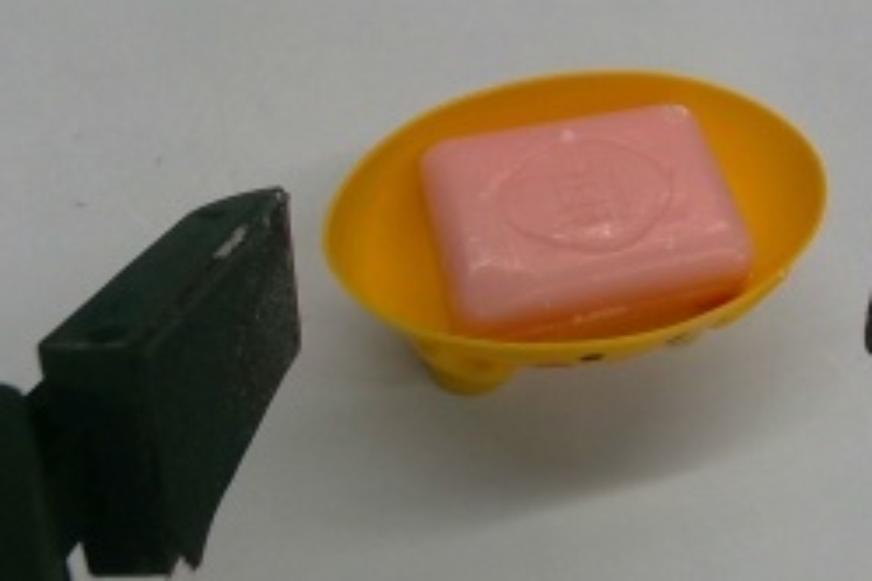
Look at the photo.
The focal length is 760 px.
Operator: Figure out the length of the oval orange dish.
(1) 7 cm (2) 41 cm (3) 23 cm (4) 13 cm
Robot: (4)
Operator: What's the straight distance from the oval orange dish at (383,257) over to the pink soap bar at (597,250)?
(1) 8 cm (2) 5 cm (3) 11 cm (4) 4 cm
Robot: (2)
